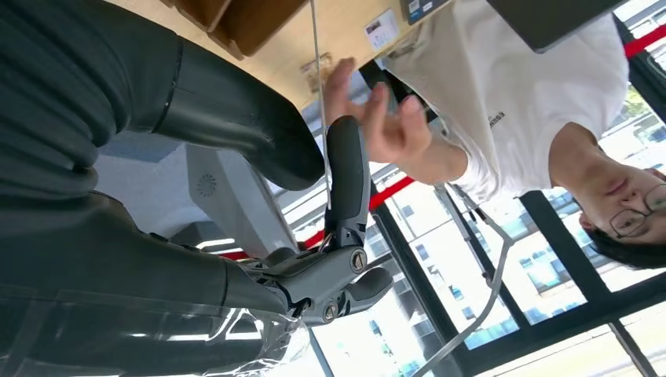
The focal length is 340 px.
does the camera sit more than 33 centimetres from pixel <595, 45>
Yes.

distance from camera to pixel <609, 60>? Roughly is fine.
~75 centimetres.

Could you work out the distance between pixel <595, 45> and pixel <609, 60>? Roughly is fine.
~4 centimetres.

